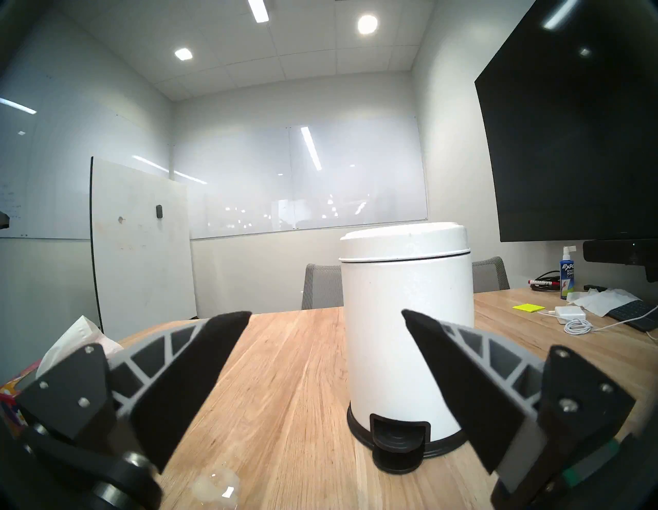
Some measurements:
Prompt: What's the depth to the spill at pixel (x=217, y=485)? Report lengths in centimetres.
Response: Estimated at 22.1 centimetres.

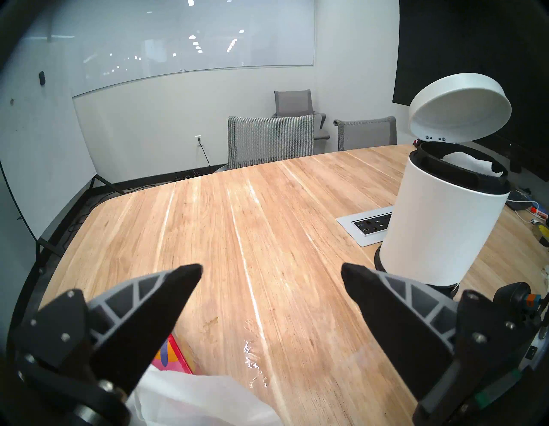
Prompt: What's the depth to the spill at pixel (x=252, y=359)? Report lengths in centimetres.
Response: Estimated at 29.1 centimetres.

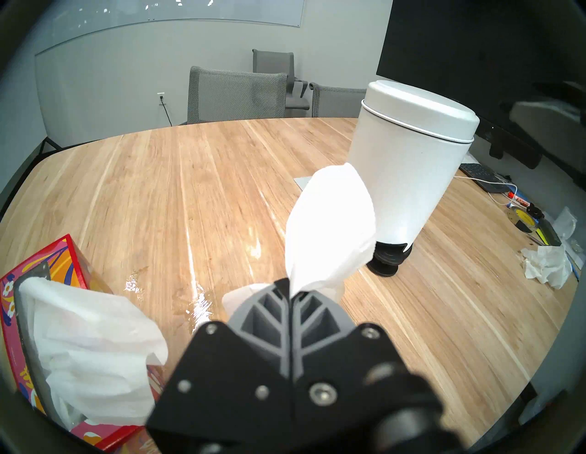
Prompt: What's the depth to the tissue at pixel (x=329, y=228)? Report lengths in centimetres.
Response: Estimated at 12.0 centimetres.

